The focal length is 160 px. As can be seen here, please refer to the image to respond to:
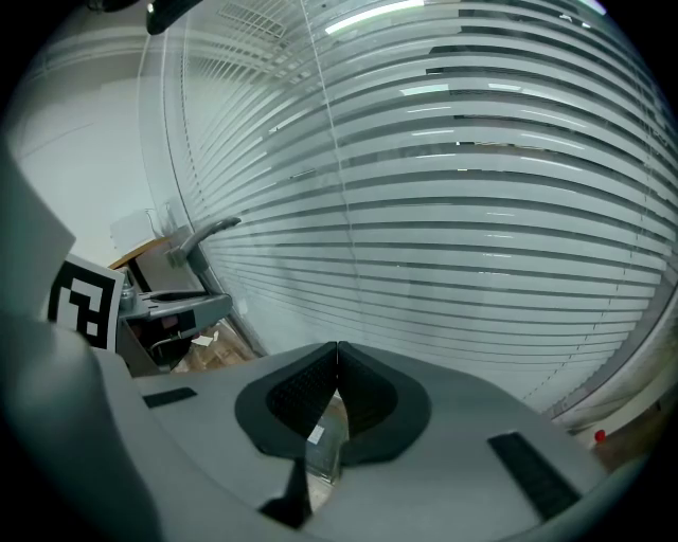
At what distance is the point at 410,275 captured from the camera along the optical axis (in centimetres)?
16.9

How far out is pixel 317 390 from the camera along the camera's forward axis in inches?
3.16

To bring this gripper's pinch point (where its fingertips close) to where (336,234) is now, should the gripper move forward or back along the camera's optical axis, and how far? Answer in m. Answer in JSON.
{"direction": "forward", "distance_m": 0.082}

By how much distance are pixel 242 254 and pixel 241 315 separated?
15.67 inches

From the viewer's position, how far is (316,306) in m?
0.286

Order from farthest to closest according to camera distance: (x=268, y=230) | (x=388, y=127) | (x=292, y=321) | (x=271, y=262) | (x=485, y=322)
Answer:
(x=292, y=321) > (x=271, y=262) > (x=268, y=230) > (x=485, y=322) > (x=388, y=127)

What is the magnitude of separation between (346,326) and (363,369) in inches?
8.03

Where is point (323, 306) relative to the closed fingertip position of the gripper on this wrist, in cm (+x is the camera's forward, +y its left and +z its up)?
(16.8, 2.3, -1.5)

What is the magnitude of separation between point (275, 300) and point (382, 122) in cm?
37.0

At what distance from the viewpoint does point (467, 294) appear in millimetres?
146

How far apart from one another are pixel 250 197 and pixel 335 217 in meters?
0.158

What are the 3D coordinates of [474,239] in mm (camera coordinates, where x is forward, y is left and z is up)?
(120, -121, 26)

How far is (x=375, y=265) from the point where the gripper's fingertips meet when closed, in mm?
107

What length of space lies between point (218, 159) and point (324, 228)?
0.840 feet

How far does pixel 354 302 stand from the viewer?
233 millimetres

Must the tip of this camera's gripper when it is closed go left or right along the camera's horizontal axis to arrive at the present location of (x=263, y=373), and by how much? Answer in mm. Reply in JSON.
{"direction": "left", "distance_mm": 30}

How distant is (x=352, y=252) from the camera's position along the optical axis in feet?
0.625

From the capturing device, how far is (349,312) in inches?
9.86

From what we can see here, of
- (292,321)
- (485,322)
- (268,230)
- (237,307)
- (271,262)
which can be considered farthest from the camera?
(237,307)

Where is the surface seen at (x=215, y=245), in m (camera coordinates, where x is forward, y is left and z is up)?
(0.390, 0.359, 0.065)

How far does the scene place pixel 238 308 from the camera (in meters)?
0.556

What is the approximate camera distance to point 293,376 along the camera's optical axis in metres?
0.066

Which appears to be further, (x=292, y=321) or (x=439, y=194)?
(x=292, y=321)

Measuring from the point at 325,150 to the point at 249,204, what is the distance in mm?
167

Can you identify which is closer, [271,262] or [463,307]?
[463,307]

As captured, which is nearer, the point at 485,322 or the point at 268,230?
the point at 485,322

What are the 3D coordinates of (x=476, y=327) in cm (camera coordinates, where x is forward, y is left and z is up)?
(15.7, -16.8, -7.4)
